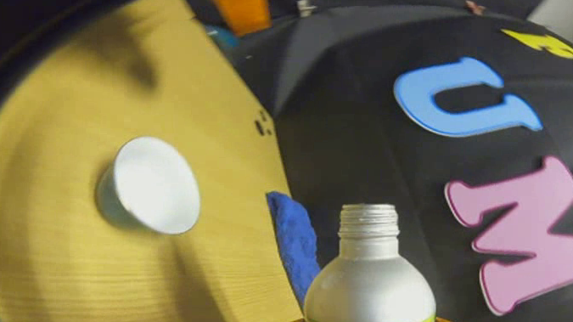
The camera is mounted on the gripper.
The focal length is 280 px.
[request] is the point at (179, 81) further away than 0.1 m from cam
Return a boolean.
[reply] true
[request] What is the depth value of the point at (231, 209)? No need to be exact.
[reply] 35 cm
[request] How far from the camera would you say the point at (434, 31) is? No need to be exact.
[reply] 50 cm
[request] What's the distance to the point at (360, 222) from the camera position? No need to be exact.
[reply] 11 cm
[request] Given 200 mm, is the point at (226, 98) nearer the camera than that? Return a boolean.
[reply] false
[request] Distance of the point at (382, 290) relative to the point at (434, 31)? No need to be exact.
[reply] 64 cm
